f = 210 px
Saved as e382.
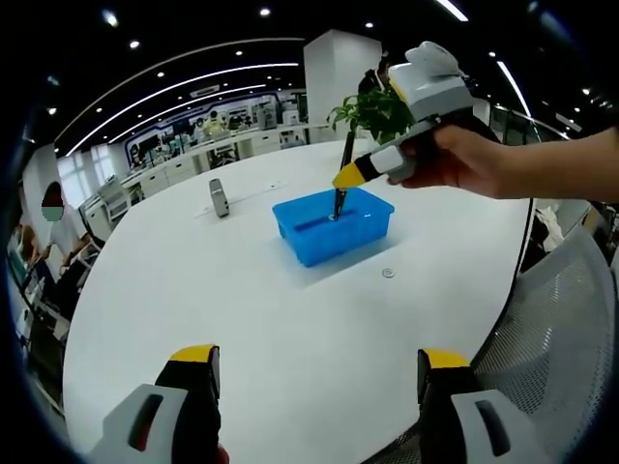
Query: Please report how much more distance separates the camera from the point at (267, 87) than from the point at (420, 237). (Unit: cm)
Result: 330.7 centimeters.
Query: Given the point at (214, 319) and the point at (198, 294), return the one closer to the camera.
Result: The point at (214, 319).
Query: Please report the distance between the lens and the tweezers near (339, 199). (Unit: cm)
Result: 25.2 centimeters.
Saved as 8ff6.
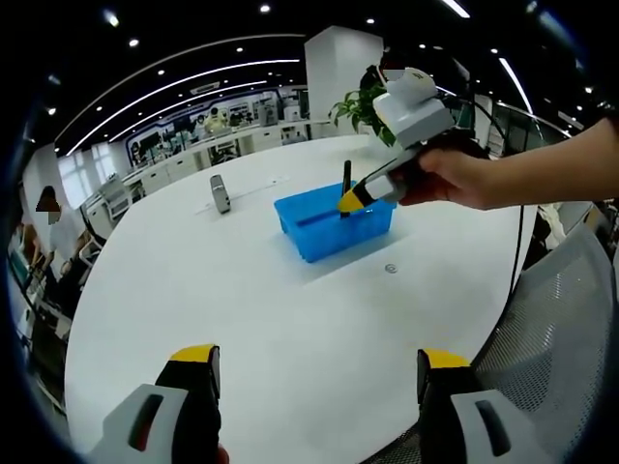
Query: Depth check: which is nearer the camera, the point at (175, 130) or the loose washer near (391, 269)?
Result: The loose washer near (391, 269).
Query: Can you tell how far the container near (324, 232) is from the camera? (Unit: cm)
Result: 25.7 centimeters.
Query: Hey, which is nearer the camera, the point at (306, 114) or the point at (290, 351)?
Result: The point at (290, 351).
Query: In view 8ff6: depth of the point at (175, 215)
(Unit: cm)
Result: 47.2 centimeters.
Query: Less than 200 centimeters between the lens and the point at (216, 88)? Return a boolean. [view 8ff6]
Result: False
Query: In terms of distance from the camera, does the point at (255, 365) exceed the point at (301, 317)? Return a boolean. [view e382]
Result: False
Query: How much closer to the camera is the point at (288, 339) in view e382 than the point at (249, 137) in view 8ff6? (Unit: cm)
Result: 199.4 centimeters.
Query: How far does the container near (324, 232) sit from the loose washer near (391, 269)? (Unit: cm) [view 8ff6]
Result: 10.2 centimeters.
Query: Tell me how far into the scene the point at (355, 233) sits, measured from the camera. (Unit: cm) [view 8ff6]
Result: 29.0 centimeters.
